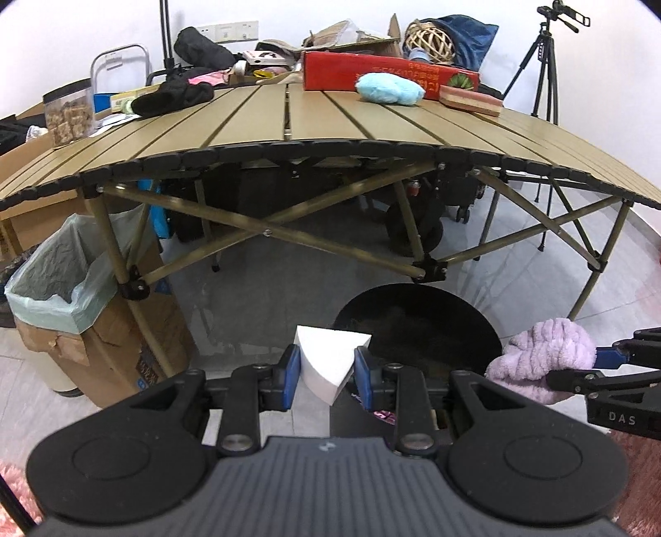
Prompt: Next: the black cloth at x=173, y=96 or the round black bin at x=417, y=322, which is closer to the camera?
Response: black cloth

Prompt: Quick one: depth of the tripod at x=545, y=60 (mm)? No need to be exact. Leave out the unit.
Response: 784

Prompt: How far from the camera would you say the lined cardboard bin at x=78, y=298 is (mm)? No need to be exact. Leave out the unit.
Response: 281

Prompt: From where this photo was taken, how far away is the blue fluffy cloth at x=388, y=89 (mm)? No need to be exact. Leave out the unit.
Response: 336

Prompt: Looking at this photo, is pixel x=448, y=28 farther from the camera than the white foam wedge at x=328, y=365?
Response: yes

Prompt: What is the Euclidean distance between the round black bin at x=417, y=322 and the lined cardboard bin at x=78, y=298 (mm)? No need to be exact. Leave out the unit.
Response: 468

